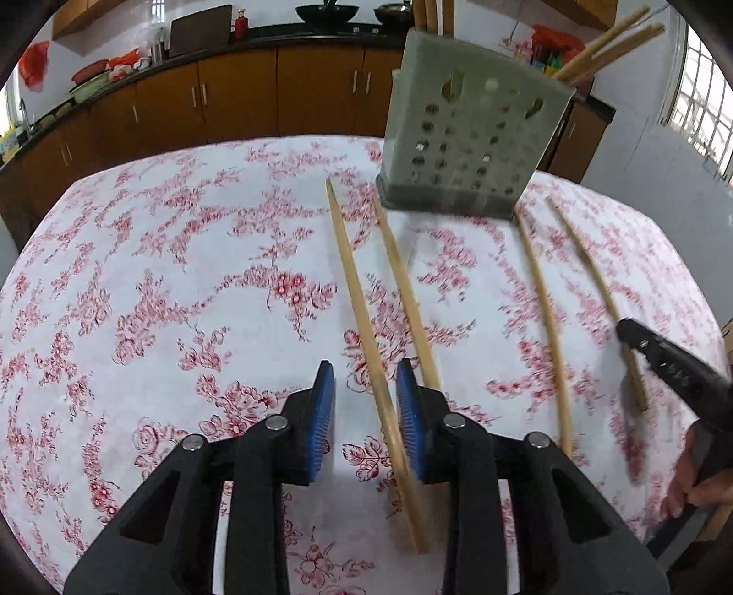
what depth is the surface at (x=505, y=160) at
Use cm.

18.6 cm.

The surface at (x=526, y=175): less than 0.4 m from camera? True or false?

True.

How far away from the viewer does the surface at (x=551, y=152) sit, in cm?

125.0 cm.

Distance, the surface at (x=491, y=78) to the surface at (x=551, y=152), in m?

1.685 m.

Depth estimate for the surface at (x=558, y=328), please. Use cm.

16.4 cm.

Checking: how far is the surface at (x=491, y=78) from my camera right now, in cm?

12.8 cm.

